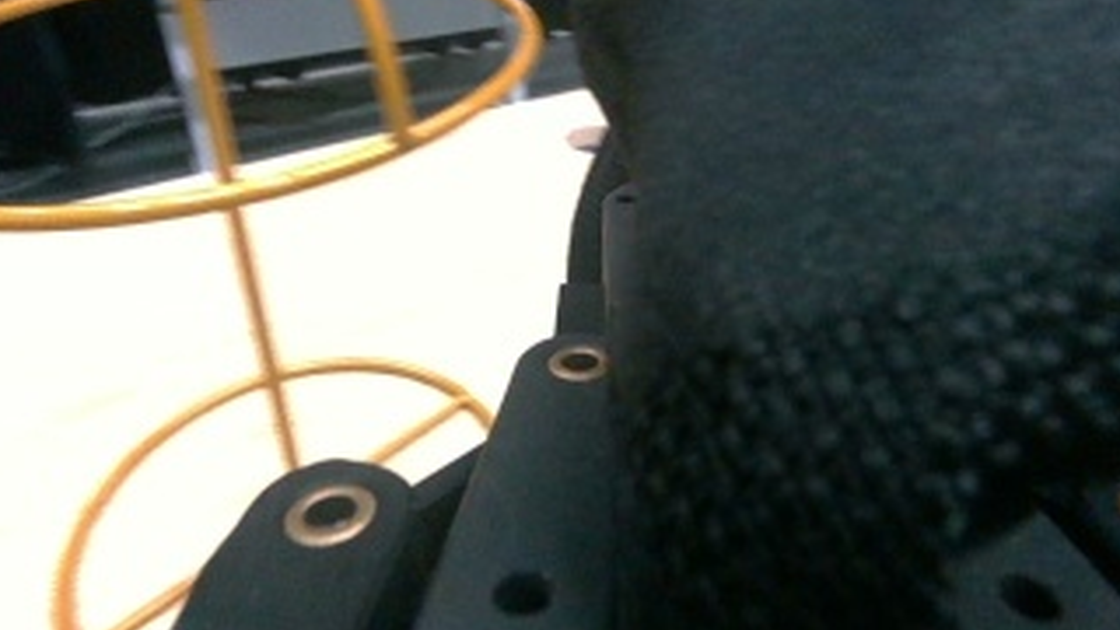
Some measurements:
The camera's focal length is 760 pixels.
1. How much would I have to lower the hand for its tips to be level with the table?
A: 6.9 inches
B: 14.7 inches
A
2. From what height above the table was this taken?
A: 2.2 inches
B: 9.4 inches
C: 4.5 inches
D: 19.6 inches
B
